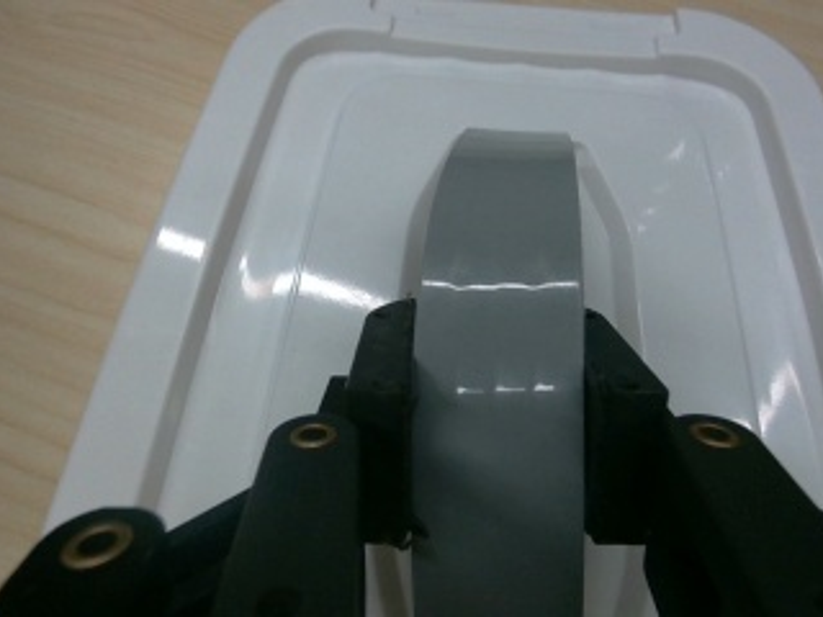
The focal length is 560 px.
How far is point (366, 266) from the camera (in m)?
0.152
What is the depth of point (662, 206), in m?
0.158
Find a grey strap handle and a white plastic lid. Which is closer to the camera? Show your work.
Grey strap handle: pixel (505, 219), depth ≈ 8.6 cm
White plastic lid: pixel (273, 232), depth ≈ 15.6 cm
Depths: 8.6 < 15.6
Closer: grey strap handle
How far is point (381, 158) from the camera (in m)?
0.164
